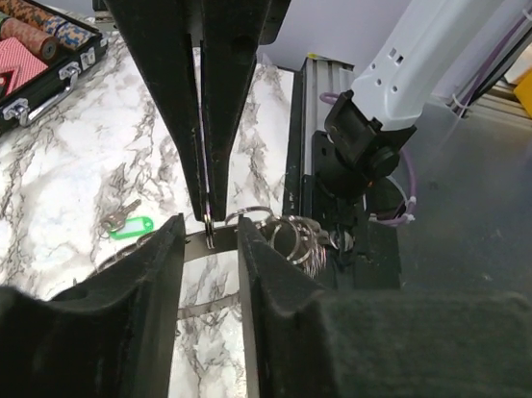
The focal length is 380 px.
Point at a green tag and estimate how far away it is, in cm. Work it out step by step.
Position in the image: (139, 225)
Endpoints: (109, 232), (152, 223)
Apparent span = sqrt((152 - 109)**2 + (232 - 223)**2) = 44 px
Physical span ~ 4.8 cm
Distance = focal length * physical span / apparent span = 380 * 4.8 / 44 = 41.5 cm
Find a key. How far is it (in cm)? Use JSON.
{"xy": [114, 222], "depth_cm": 41.8}
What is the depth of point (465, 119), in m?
0.685
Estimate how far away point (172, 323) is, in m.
0.116
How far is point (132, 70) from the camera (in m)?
0.584
